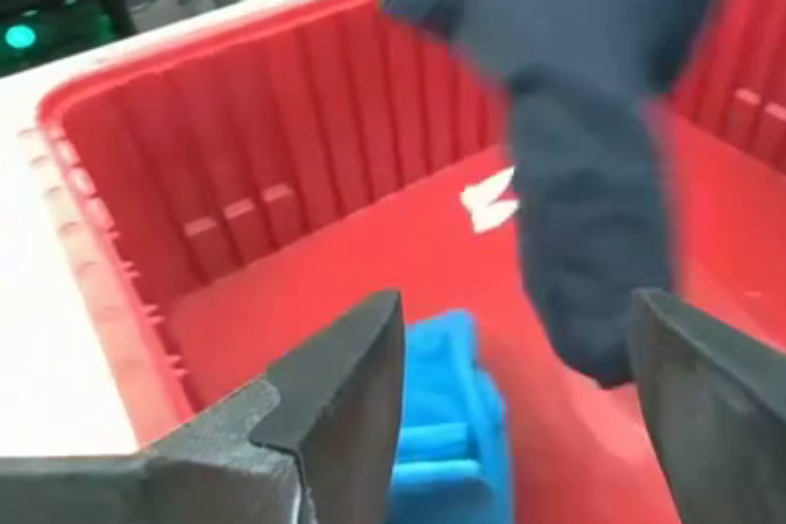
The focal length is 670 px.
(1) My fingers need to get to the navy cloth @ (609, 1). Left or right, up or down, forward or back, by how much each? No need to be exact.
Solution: 46 mm right, 43 mm up, 156 mm forward
